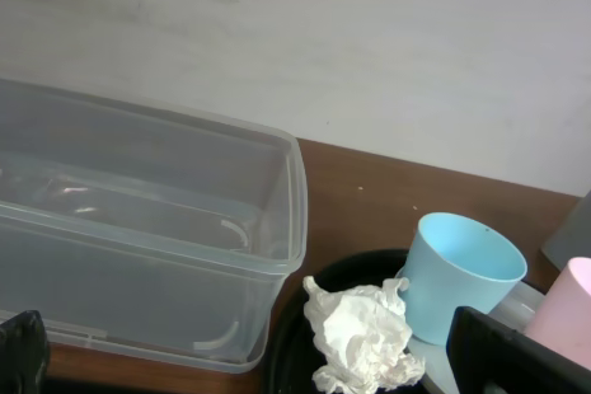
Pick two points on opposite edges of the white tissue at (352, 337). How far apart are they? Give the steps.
True size ≈ 6.4 cm
Endpoints: (314, 342), (410, 330)
Size in the image = √((410 - 314)² + (342 - 330)²) = 97 px
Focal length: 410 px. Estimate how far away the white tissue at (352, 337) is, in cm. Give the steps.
Depth = focal length × true size / size in the image = 410 × 6.4 / 97 = 27.1 cm
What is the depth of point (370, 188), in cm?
54.4
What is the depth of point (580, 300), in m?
0.284
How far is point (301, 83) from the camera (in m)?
0.594
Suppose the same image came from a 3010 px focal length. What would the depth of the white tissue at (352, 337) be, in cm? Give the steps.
Depth = focal length × true size / size in the image = 3010 × 6.4 / 97 = 198.6 cm
